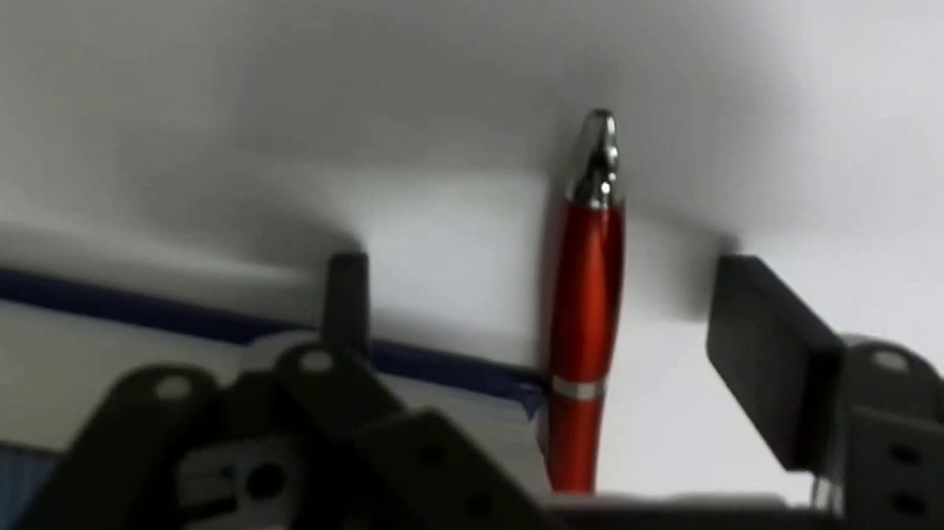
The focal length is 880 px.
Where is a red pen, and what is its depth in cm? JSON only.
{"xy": [587, 286], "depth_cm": 15.6}
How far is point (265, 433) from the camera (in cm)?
11.5
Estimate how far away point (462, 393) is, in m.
0.174
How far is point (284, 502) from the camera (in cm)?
11.9
